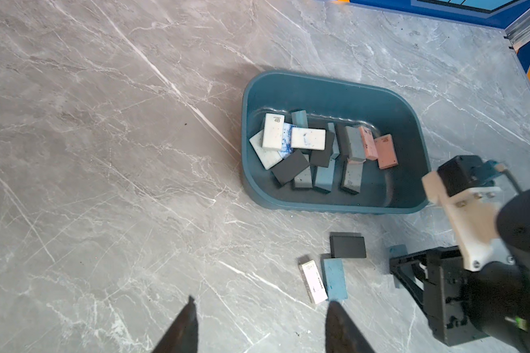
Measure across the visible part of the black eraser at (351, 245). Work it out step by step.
True size ≈ 4.8 cm
Opposite edges: (329, 245), (365, 245)
Apparent size = 365 − 329 = 36 px
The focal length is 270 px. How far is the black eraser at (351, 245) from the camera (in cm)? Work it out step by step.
Depth = focal length × true size / apparent size = 270 × 4.8 / 36 = 36.0 cm
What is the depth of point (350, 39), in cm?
49.3
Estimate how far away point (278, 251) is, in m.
0.329
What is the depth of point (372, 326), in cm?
32.5
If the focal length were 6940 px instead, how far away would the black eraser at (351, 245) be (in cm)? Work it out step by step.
Depth = focal length × true size / apparent size = 6940 × 4.8 / 36 = 925.3 cm
